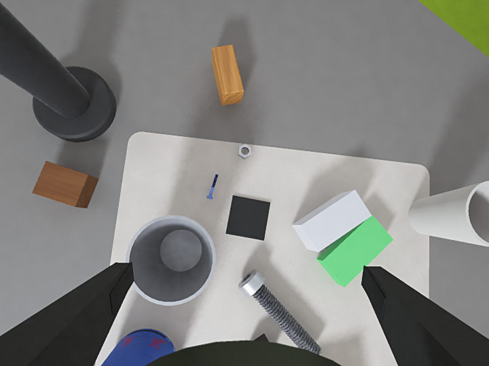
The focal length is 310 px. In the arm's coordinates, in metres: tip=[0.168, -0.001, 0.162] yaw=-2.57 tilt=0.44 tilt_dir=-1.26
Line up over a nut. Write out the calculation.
Nut: pixel (247, 148)
Where the gripper would land: (222, 241)
Offset right in the picture ≈ 0.029 m
Offset up in the picture ≈ 0.118 m
Picture right, in the arm's axes = (cos(yaw), sin(yaw)) = (cos(-2.57), sin(-2.57)) = (-0.841, -0.541)
Picture up, in the arm's axes = (-sin(yaw), cos(yaw)) = (0.541, -0.841)
Move = offset right × picture right + offset up × picture up = 0.029 × (-0.841, -0.541) + 0.118 × (0.541, -0.841) = (0.039, -0.115) m
Goal = tip + move = (0.168, -0.001) + (0.039, -0.115) = (0.207, -0.116) m
Length of the move = √(0.039² + (-0.115)²) = 0.121 m
Already lined up (within 0.02 m)? 0.121 ≥ 0.02, so no
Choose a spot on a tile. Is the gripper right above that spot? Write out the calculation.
Tile: pixel (248, 217)
Where the gripper would land: (222, 241)
Offset right in the picture ≈ 0.031 m
Offset up in the picture ≈ 0.030 m
Picture right, in the arm's axes = (cos(yaw), sin(yaw)) = (cos(-2.57), sin(-2.57)) = (-0.841, -0.541)
Picture up, in the arm's axes = (-sin(yaw), cos(yaw)) = (0.541, -0.841)
Move = offset right × picture right + offset up × picture up = 0.031 × (-0.841, -0.541) + 0.030 × (0.541, -0.841) = (-0.010, -0.042) m
Goal = tip + move = (0.168, -0.001) + (-0.010, -0.042) = (0.158, -0.043) m
Length of the move = √((-0.010)² + (-0.042)²) = 0.043 m
Lined up (within 0.02 m)? 0.043 ≥ 0.02, so no
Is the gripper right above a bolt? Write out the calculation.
Bolt: pixel (212, 187)
Where the gripper would land: (222, 241)
Offset right in the picture ≈ -0.014 m
Offset up in the picture ≈ 0.067 m
Picture right, in the arm's axes = (cos(yaw), sin(yaw)) = (cos(-2.57), sin(-2.57)) = (-0.841, -0.541)
Picture up, in the arm's axes = (-sin(yaw), cos(yaw)) = (0.541, -0.841)
Move = offset right × picture right + offset up × picture up = -0.014 × (-0.841, -0.541) + 0.067 × (0.541, -0.841) = (0.048, -0.049) m
Goal = tip + move = (0.168, -0.001) + (0.048, -0.049) = (0.216, -0.050) m
Length of the move = √(0.048² + (-0.049)²) = 0.069 m
Lined up (within 0.02 m)? 0.069 ≥ 0.02, so no
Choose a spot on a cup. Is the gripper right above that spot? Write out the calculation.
Cup: pixel (171, 259)
Where the gripper would land: (222, 241)
Offset right in the picture ≈ -0.060 m
Offset up in the picture ≈ -0.022 m
Picture right, in the arm's axes = (cos(yaw), sin(yaw)) = (cos(-2.57), sin(-2.57)) = (-0.841, -0.541)
Picture up, in the arm's axes = (-sin(yaw), cos(yaw)) = (0.541, -0.841)
Move = offset right × picture right + offset up × picture up = -0.060 × (-0.841, -0.541) + (-0.022) × (0.541, -0.841) = (0.039, 0.051) m
Goal = tip + move = (0.168, -0.001) + (0.039, 0.051) = (0.207, 0.050) m
Length of the move = √(0.039² + 0.051²) = 0.064 m
Lined up (within 0.02 m)? 0.064 ≥ 0.02, so no
